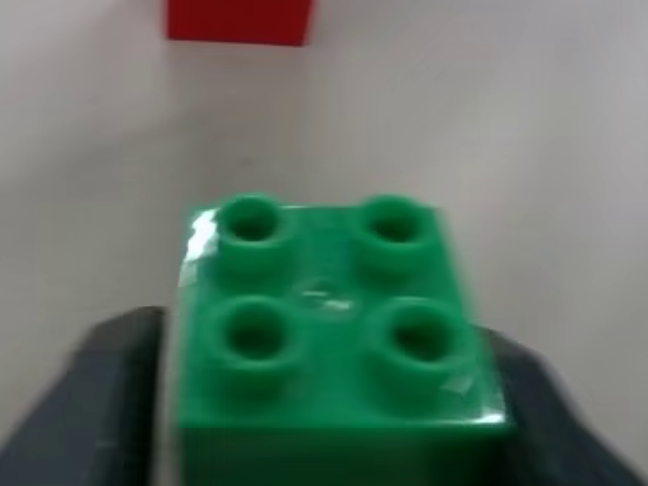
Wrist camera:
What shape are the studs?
Round, hollow cylinders
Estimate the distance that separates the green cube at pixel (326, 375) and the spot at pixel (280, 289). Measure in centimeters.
Straight-line distance, the green cube at pixel (326, 375) to the spot at pixel (280, 289): 1.3 centimetres.
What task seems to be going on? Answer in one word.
Grasping
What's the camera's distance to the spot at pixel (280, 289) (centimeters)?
In camera coordinates, the spot at pixel (280, 289) has a depth of 8.0 centimetres.
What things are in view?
A green toy brick between dark gripper fingers and part of a red block on a pale surface.
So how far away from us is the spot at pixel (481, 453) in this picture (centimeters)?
The range from the camera to the spot at pixel (481, 453) is 7.2 centimetres.
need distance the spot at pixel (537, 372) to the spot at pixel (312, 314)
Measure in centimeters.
The distance separating the spot at pixel (537, 372) and the spot at pixel (312, 314) is roughly 2.7 centimetres.
